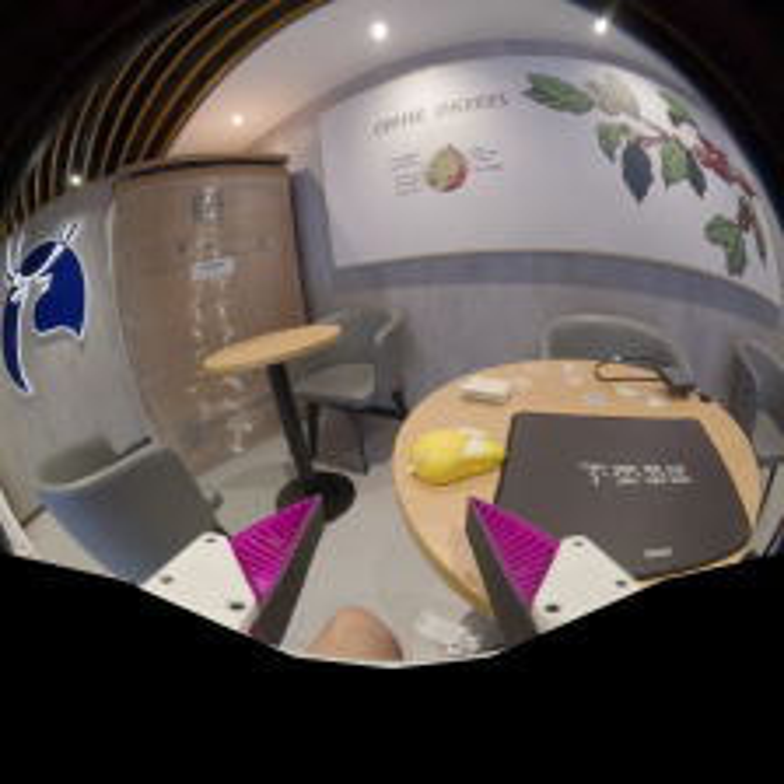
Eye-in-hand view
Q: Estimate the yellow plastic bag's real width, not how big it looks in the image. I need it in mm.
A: roughly 52 mm
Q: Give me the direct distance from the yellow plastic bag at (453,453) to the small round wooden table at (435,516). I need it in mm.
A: roughly 63 mm
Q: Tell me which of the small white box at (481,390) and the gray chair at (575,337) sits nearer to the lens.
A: the small white box
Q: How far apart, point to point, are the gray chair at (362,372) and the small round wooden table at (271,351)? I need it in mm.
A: roughly 860 mm
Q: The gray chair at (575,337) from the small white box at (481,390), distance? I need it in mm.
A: roughly 857 mm
